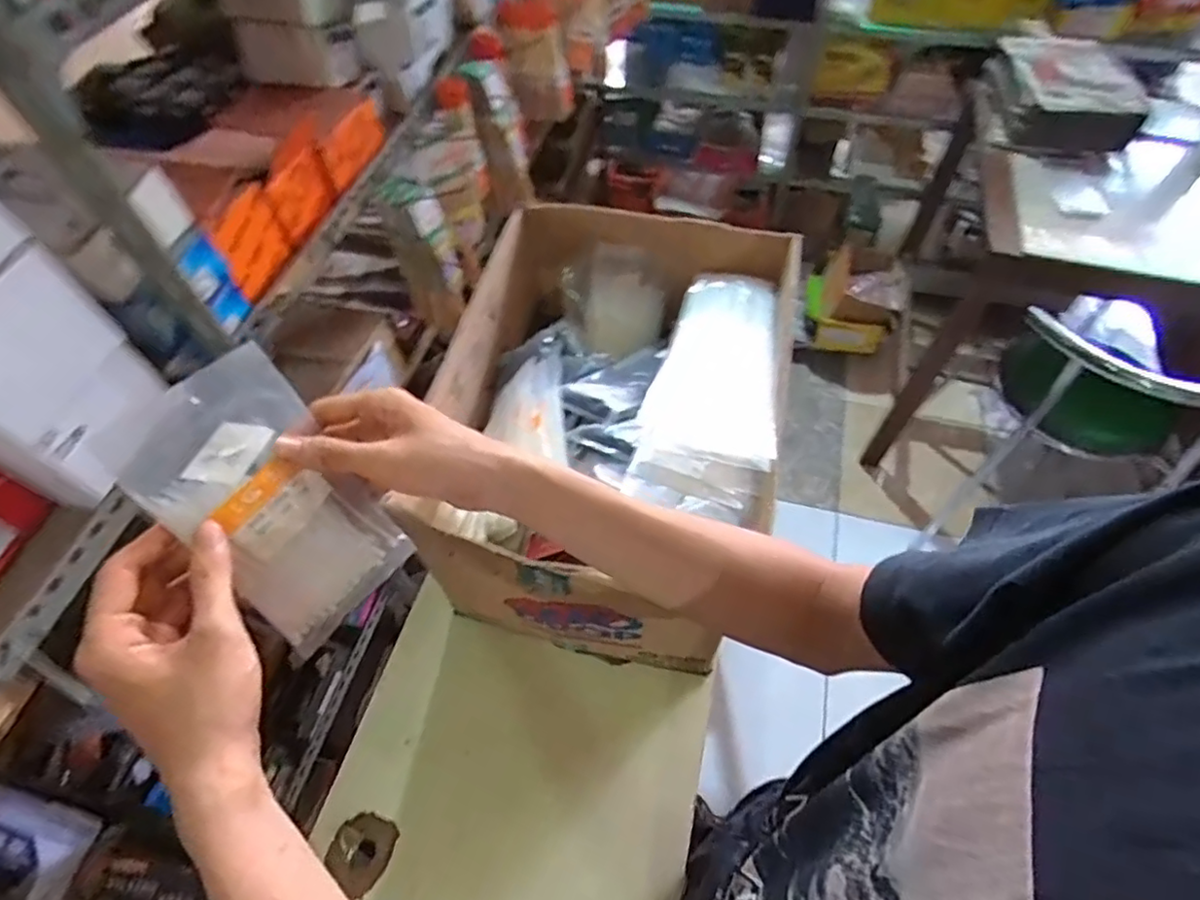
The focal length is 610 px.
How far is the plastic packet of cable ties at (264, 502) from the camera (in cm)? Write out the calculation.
Edges: (166, 392), (368, 595)
Actual span ≈ 16.8 cm
Span in the image = √((368 − 166)² + (595 − 392)²) = 286 px
Distance from the camera = focal length × actual span ÷ span in the image = 610 × 16.8 ÷ 286 = 35.8 cm
